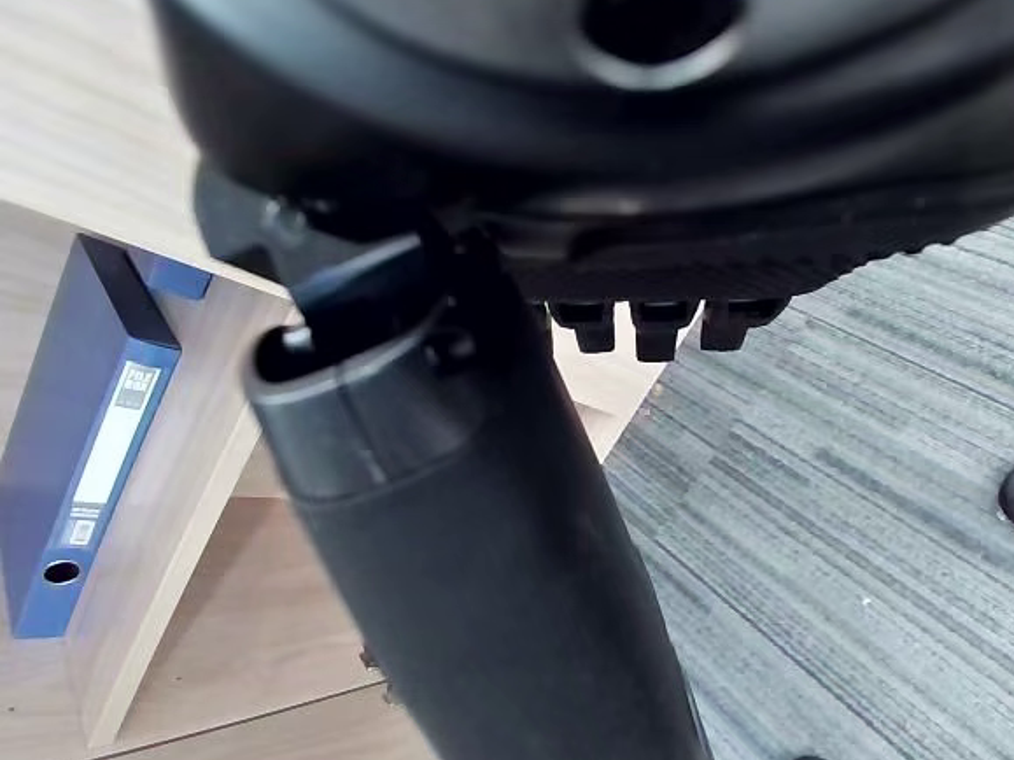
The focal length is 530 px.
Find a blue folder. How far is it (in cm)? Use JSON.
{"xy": [107, 354], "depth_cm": 41.2}
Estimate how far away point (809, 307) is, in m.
0.620
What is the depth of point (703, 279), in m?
0.073
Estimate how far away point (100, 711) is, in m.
0.407
